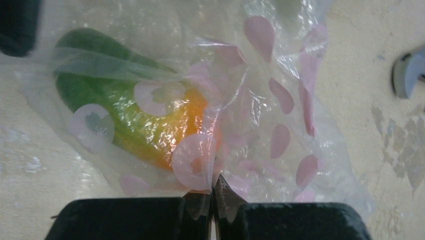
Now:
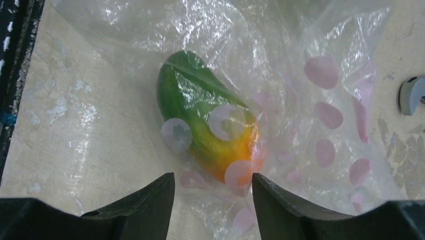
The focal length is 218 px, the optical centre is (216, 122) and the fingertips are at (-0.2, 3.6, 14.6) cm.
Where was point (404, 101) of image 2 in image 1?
[398, 82]
